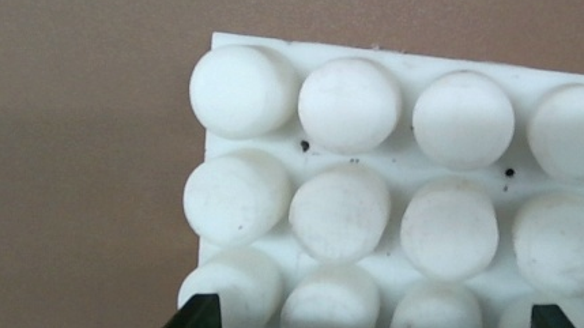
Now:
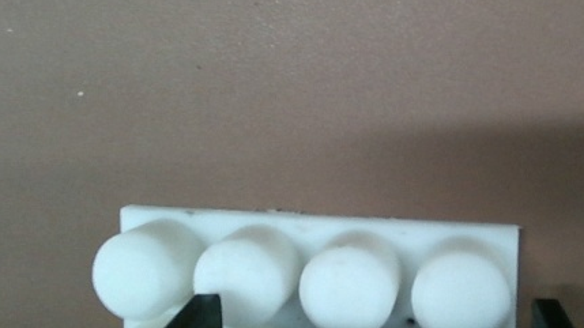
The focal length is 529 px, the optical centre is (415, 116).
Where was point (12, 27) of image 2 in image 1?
out of view
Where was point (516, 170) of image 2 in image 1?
out of view
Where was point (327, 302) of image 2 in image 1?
[444, 128]
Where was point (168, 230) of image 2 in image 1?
[267, 53]
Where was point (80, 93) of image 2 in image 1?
out of view
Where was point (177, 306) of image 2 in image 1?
[272, 132]
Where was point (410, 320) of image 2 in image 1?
[510, 171]
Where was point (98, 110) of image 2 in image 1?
out of view
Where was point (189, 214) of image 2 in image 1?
[287, 43]
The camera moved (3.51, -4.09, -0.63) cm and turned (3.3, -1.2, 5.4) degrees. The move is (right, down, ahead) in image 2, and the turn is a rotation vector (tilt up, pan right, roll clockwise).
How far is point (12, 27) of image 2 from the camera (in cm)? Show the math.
Same point in image 1: out of view, so can't triangulate
Estimated depth ≈ 17.7 cm
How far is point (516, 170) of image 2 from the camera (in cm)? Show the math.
Same point in image 1: out of view, so can't triangulate
Estimated depth ≈ 16.0 cm
